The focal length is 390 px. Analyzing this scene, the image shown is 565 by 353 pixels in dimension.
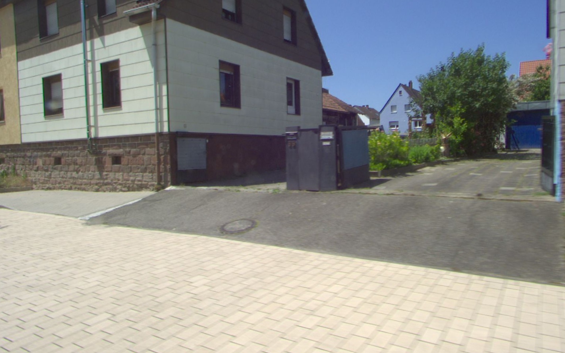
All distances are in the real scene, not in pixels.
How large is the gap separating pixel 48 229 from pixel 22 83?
36.2 ft

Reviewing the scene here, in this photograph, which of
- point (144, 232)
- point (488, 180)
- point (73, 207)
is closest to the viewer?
point (144, 232)

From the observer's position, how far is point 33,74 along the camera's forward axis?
51.1 feet

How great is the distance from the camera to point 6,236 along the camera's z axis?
752 cm

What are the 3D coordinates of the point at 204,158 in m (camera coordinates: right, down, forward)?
(-2.41, -0.54, 12.16)

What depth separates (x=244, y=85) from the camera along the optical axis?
45.3ft

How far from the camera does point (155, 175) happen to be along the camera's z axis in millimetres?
11777

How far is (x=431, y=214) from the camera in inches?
252

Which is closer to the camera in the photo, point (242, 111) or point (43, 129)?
point (242, 111)

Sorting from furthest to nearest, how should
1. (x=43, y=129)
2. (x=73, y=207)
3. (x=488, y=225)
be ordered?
1. (x=43, y=129)
2. (x=73, y=207)
3. (x=488, y=225)

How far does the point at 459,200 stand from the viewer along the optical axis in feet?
22.4

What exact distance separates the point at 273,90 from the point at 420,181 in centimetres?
776

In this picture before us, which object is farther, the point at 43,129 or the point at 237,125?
the point at 43,129

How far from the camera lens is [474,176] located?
9.75 metres

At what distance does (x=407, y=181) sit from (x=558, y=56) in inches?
153

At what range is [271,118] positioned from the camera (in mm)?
15184

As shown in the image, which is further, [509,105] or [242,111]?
[509,105]

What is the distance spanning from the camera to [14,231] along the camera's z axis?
26.1 ft

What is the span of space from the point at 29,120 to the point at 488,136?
20.4 meters

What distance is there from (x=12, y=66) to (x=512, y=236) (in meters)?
19.0

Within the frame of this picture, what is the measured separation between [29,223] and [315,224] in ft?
21.0

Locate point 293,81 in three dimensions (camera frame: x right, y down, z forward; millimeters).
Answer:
(492, -4010, 16919)

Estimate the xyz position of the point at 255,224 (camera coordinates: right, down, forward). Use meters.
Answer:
(-0.48, 0.84, 7.14)
